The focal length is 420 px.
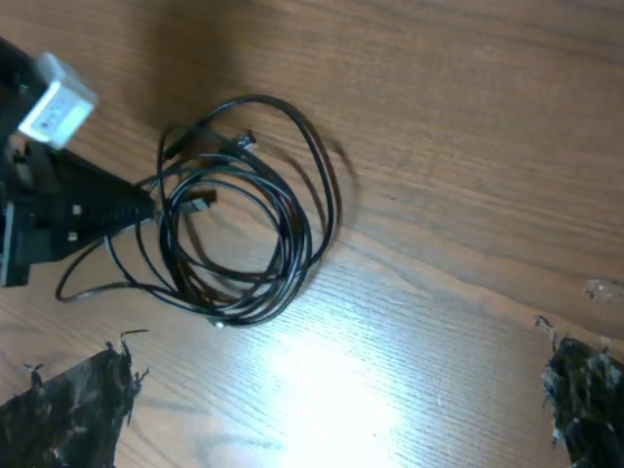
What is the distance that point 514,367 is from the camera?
12.32 inches

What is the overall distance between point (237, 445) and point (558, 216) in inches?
13.65

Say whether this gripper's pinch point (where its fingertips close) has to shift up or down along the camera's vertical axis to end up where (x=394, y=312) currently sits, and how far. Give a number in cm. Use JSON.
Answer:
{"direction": "down", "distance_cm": 2.9}

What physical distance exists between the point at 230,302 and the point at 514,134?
275 millimetres

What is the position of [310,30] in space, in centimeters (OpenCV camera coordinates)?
(-0.1, -16.6, 34.2)

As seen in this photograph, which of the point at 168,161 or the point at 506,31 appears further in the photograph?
the point at 168,161

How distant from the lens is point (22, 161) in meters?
0.26

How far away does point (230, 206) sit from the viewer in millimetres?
382

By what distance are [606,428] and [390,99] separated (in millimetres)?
287

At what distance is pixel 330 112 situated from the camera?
0.34 metres

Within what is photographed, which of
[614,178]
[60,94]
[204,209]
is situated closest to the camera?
[60,94]

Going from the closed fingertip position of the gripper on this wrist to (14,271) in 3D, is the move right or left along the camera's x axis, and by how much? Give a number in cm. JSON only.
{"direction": "left", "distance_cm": 18.0}

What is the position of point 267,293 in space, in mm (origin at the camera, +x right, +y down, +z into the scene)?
(-39, 52, 372)

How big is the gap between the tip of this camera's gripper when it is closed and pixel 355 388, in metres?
0.28

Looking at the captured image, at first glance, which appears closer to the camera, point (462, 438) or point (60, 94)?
point (60, 94)

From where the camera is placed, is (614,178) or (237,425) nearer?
(614,178)

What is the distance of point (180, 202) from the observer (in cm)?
39.7

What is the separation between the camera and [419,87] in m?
0.32

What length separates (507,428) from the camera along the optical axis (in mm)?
319

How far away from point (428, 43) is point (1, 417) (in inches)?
12.93

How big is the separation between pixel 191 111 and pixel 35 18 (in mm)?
213

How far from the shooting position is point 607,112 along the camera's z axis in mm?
277

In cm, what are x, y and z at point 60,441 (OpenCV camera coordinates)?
(-4.6, 3.8, 7.8)

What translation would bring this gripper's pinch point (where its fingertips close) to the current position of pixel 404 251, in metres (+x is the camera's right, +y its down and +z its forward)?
(0.071, -0.021, 0.238)

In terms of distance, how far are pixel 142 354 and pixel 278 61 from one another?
0.31 meters

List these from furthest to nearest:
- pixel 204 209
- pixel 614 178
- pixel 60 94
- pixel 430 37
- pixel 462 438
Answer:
pixel 204 209
pixel 462 438
pixel 430 37
pixel 614 178
pixel 60 94

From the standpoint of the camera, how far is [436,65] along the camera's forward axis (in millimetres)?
311
